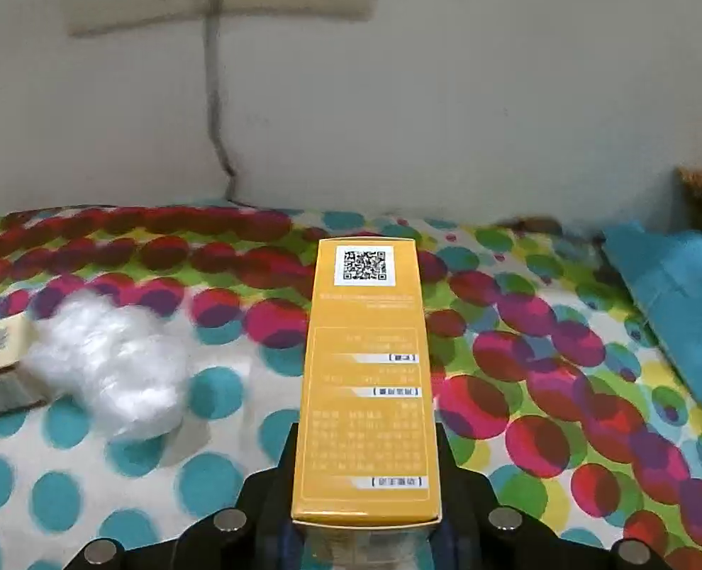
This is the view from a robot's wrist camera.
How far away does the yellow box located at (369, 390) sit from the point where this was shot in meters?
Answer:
roughly 0.093 m
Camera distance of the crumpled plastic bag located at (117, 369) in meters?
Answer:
roughly 0.124 m
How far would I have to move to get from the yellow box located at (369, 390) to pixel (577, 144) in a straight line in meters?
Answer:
roughly 0.217 m
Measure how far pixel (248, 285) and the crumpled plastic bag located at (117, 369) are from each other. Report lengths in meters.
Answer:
roughly 0.088 m
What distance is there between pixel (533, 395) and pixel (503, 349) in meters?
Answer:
roughly 0.026 m
